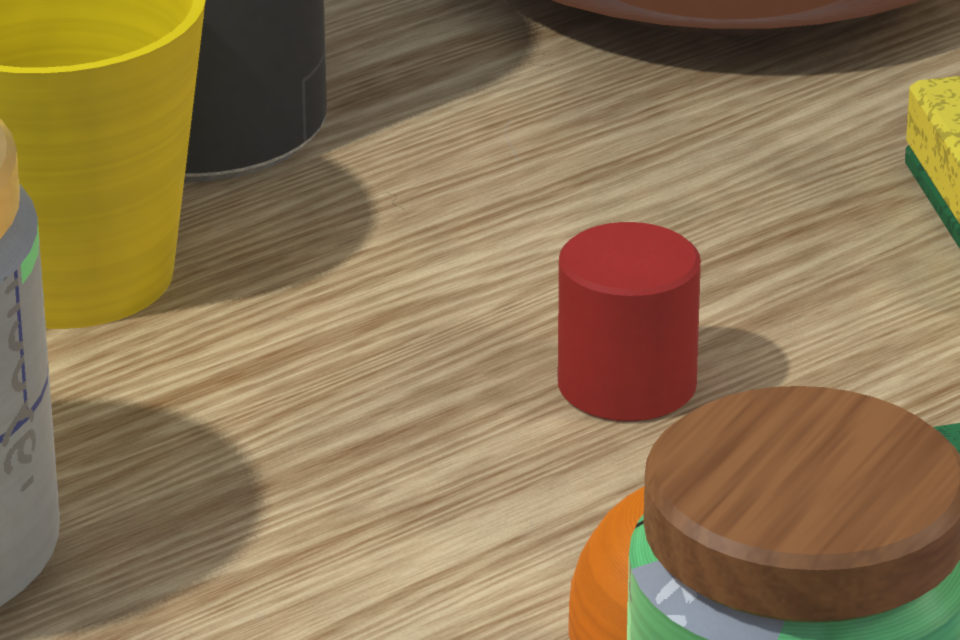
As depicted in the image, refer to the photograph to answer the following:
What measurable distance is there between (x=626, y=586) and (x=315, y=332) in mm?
202

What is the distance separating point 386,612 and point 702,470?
185 mm

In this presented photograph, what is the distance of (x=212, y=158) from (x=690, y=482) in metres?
0.363

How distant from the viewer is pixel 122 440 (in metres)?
0.937

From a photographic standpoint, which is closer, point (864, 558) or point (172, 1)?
point (864, 558)

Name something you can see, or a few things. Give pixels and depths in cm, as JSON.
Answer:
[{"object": "cylinder", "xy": [628, 321], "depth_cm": 92.7}]

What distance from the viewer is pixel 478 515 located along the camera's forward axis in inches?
35.76

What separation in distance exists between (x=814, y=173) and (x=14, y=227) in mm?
285

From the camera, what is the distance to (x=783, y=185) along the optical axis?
3.427 ft

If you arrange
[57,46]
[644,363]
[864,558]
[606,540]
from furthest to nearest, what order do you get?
[57,46] > [644,363] > [606,540] > [864,558]

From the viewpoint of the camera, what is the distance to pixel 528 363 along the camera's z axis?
0.967m

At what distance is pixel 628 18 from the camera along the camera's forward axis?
1086 mm

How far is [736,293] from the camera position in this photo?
0.996 m

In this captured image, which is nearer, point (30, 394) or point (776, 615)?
point (776, 615)

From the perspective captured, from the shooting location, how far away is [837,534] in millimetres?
687

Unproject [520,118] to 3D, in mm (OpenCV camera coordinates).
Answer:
(11, -57, 1078)

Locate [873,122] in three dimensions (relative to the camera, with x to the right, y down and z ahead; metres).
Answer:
(0.111, -0.056, 1.075)

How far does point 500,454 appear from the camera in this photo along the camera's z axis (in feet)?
3.054
